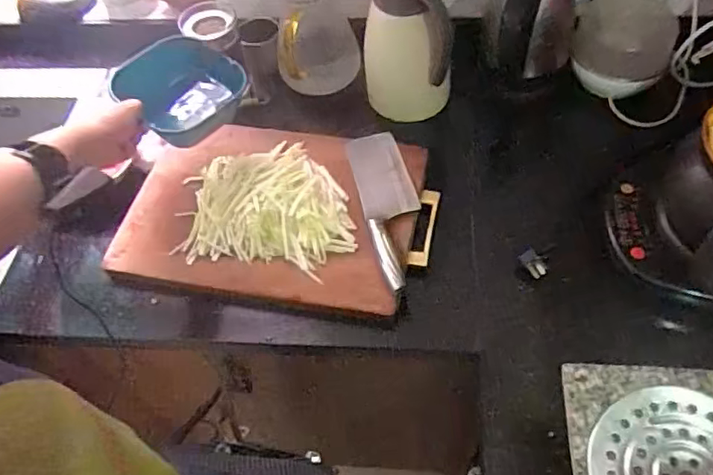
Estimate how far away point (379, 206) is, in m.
0.790
